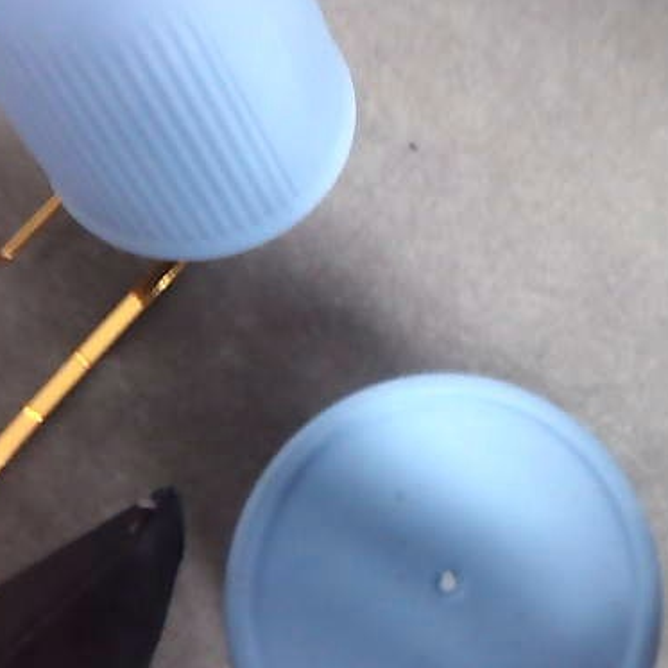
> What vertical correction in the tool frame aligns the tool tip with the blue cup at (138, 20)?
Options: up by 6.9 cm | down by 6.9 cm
up by 6.9 cm
